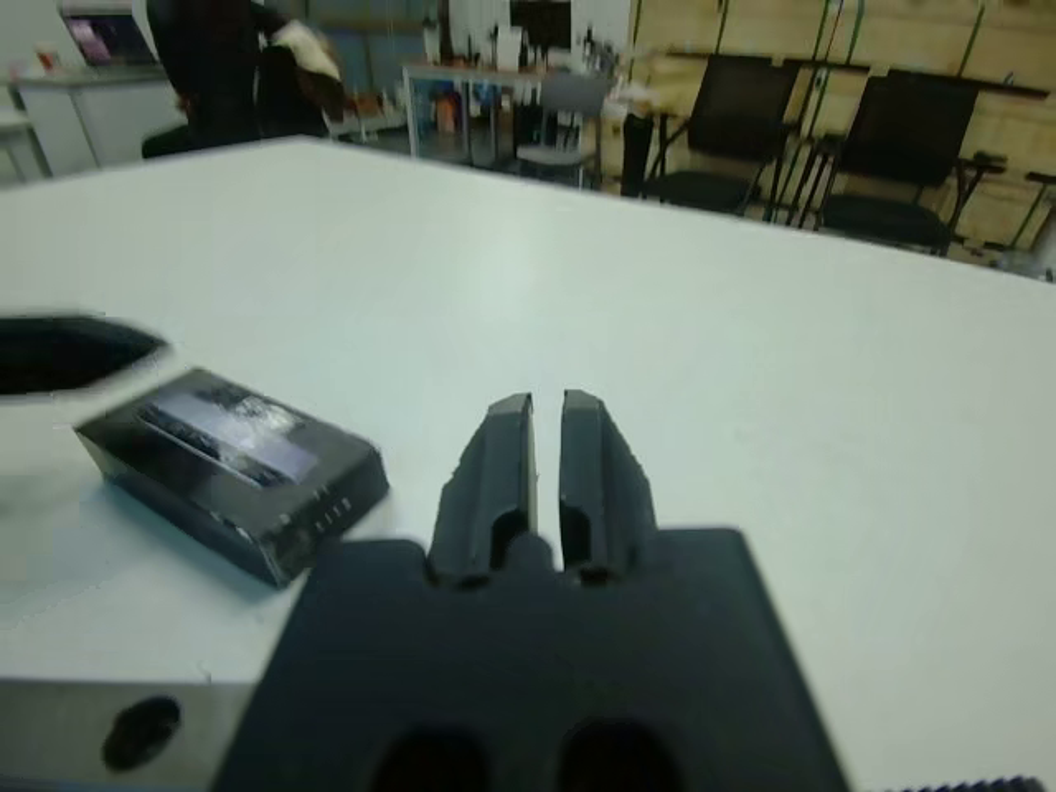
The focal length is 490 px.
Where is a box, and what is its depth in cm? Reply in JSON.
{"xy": [258, 479], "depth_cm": 17.5}
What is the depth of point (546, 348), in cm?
30.9
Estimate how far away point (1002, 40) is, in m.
1.63
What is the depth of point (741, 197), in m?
1.99
